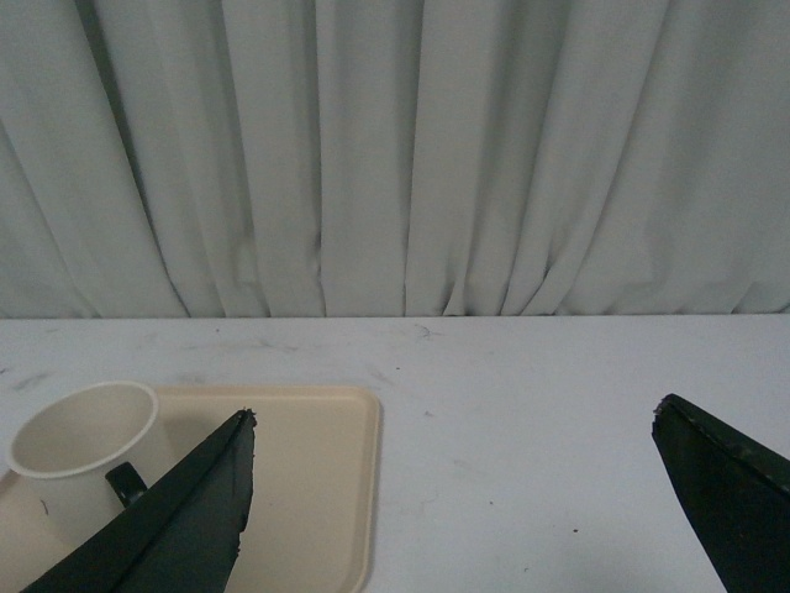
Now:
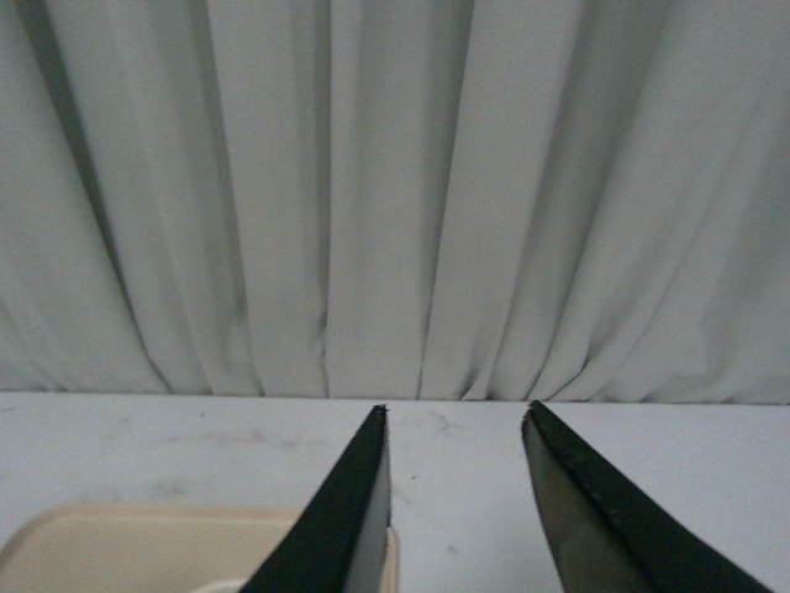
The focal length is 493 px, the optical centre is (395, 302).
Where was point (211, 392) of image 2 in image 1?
[224, 314]
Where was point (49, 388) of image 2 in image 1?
[85, 315]
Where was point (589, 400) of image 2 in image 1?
[555, 314]
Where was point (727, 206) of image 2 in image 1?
[651, 120]
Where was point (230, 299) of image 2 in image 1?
[239, 221]
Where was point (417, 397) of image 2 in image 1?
[404, 312]
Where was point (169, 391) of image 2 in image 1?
[188, 313]
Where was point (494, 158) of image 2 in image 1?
[450, 81]
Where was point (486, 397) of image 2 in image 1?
[464, 311]
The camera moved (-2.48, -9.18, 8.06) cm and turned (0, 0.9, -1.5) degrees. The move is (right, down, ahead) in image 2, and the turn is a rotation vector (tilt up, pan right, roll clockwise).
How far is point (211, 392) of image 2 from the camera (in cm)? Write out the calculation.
Match in image 1: (224, 314)
Lens distortion: small
With the camera's turn undone = (224, 314) rotated by (0, -0.9, 1.5) degrees = (215, 309)
Shift in y = 309 − 392 = -83 px
Pixels from centre = 309 − 302 = 7 px
Depth = (focal length × move down − pixels from centre × move ahead) ÷ shift = (493 × (-9.18) − 7 × 8.06) ÷ (-83) = (-4525.74 − 56.42) ÷ (-83) = -4582.16 ÷ (-83) = 55.2 cm
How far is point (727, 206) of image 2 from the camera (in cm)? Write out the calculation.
Match in image 1: (651, 120)
Lens distortion: small
With the camera's turn undone = (651, 120) rotated by (0, -0.9, 1.5) degrees = (646, 128)
Shift in x = 646 − 727 = -81 px
Pixels from centre = 646 − 395 = 251 px
Depth = (focal length × move right − pixels from centre × move ahead) ÷ shift = (493 × (-2.48) − 251 × 8.06) ÷ (-81) = (-1222.64 − 2023.06) ÷ (-81) = -3245.7 ÷ (-81) = 40.1 cm
